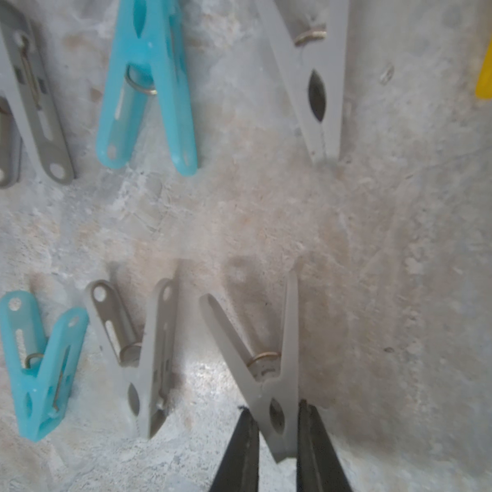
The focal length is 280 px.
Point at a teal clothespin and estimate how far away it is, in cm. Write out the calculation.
Location: (148, 70)
Edge pixels: (105, 87), (188, 87)
Apparent span = 188 - 105 = 83 px
Real span: about 2.5 cm
Depth = focal length * real span / apparent span = 280 * 2.5 / 83 = 8.4 cm
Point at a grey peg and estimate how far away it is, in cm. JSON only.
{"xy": [268, 398], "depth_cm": 8.3}
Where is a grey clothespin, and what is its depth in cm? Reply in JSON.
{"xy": [8, 74], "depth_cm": 8.8}
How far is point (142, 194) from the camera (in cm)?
9.9
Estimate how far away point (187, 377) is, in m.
0.11
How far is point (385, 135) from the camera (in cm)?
8.1
